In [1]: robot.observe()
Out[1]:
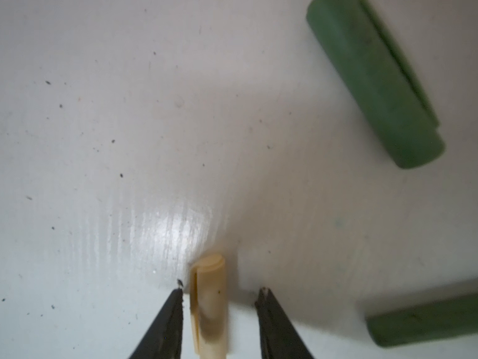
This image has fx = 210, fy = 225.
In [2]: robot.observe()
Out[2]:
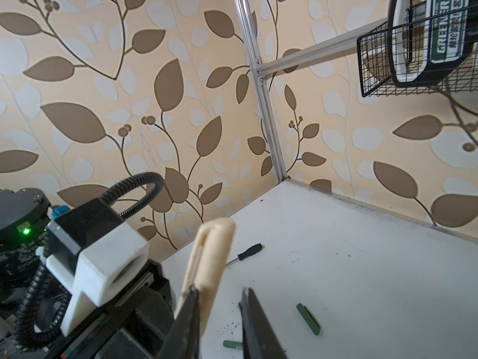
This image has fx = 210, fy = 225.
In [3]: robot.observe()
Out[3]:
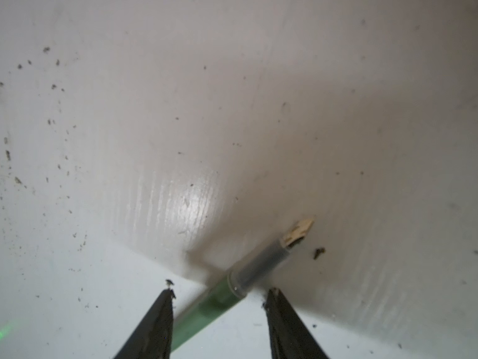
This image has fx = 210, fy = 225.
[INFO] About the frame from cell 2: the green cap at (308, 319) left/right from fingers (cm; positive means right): 17
